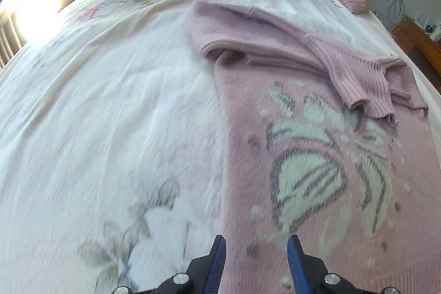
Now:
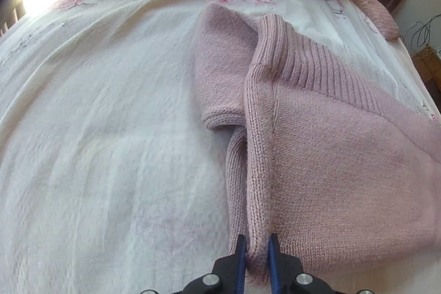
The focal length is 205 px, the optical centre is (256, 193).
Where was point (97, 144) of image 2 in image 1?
[135, 76]
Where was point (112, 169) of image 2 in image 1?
[146, 83]
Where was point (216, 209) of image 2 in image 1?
[209, 91]
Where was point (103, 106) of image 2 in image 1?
[136, 61]
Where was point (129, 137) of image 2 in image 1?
[155, 71]
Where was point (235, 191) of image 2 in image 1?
[220, 81]
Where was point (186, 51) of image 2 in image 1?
[184, 32]
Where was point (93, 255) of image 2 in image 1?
[130, 122]
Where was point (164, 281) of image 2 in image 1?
[176, 127]
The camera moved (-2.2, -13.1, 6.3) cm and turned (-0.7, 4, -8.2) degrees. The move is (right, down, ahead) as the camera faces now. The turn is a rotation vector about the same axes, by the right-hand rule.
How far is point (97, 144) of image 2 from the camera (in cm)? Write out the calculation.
Same point in image 1: (135, 76)
Lens distortion: too large to triangulate
Depth by eye ~ 11.5 cm
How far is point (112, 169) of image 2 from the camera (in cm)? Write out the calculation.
Same point in image 1: (146, 83)
Lens distortion: too large to triangulate
Depth by eye ~ 11.6 cm
